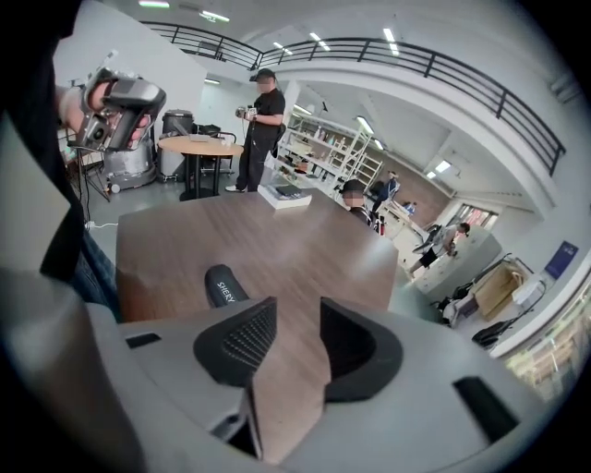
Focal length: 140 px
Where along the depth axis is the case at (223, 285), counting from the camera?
around 25 cm
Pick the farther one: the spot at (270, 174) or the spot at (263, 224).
the spot at (270, 174)
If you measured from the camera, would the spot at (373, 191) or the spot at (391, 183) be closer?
the spot at (391, 183)
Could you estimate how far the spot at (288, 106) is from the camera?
around 270 cm
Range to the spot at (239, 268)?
around 36 cm
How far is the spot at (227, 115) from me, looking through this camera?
around 453 cm
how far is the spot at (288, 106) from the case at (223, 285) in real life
around 397 cm
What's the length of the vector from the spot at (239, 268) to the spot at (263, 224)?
around 22 cm
